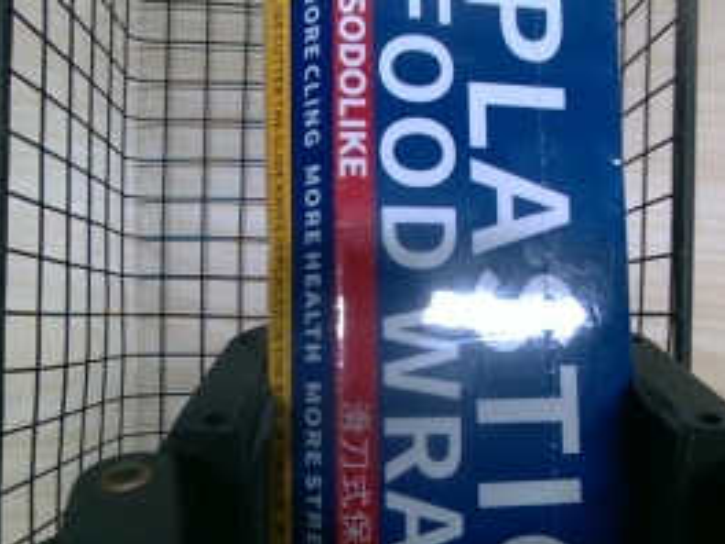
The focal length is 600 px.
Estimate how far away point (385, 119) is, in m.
0.08
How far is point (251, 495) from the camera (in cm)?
7.4
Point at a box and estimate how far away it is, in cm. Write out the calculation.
Pixel: (451, 355)
Edges: (274, 331), (628, 326)
Size in the image = sqrt((628 - 274)**2 + (331 - 326)**2) = 354 px
Actual size ~ 5.0 cm
Distance from the camera = focal length * actual size / size in the image = 600 * 5.0 / 354 = 8.5 cm
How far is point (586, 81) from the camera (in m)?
0.09
